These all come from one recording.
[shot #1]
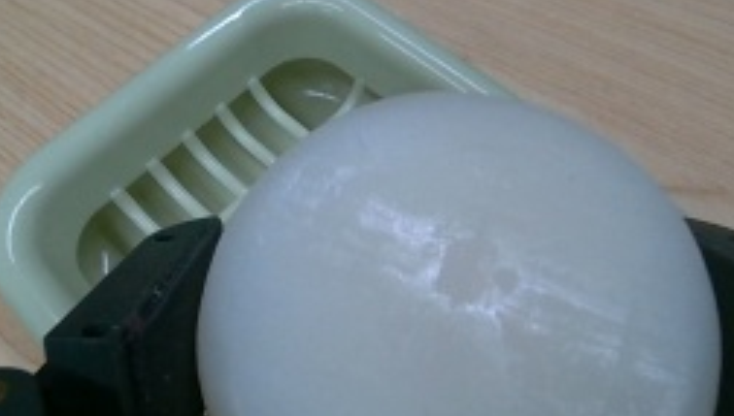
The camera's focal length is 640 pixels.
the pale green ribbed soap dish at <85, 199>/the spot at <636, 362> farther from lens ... The pale green ribbed soap dish at <85, 199>.
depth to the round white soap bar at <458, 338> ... 67 millimeters.
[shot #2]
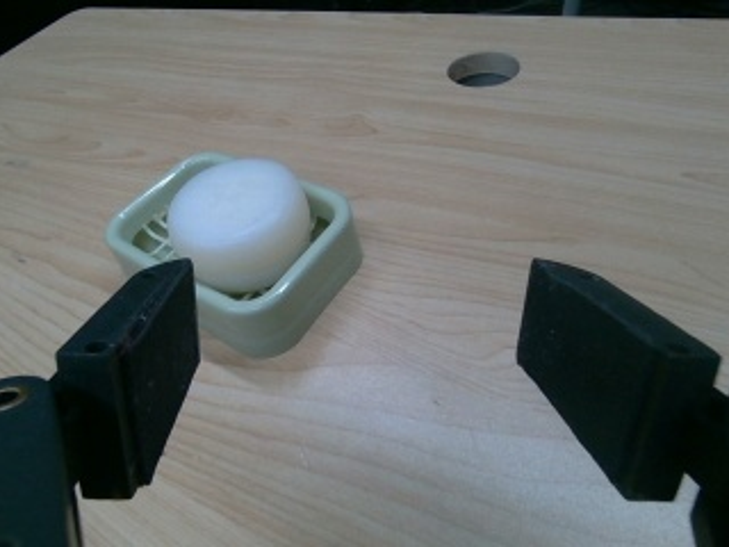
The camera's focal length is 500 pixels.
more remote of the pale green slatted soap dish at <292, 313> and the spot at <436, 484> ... The pale green slatted soap dish at <292, 313>.
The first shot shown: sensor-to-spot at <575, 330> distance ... 67 millimeters.
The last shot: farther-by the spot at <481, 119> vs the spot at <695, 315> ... 109 millimeters.
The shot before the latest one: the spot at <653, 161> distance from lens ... 141 millimeters.
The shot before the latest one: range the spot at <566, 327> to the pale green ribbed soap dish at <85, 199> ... 90 millimeters.
